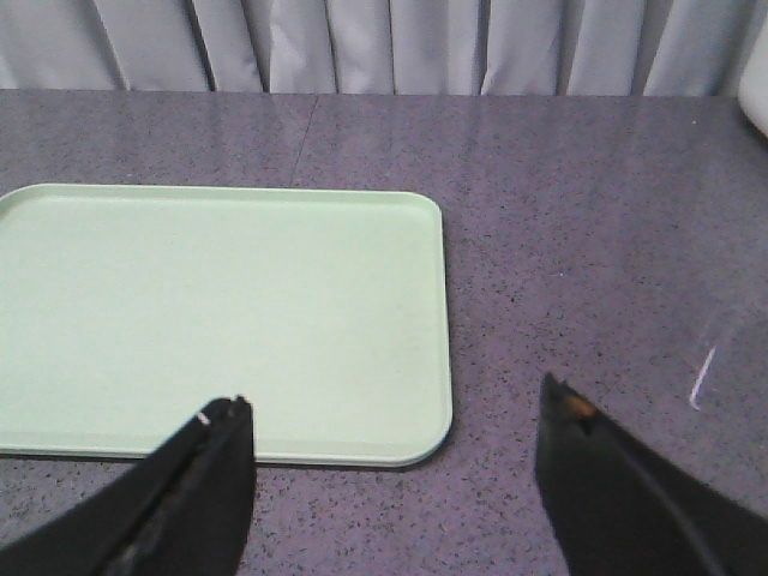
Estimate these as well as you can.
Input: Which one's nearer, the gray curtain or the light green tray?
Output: light green tray
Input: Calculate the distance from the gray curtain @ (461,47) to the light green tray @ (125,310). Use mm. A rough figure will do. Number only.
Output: 457
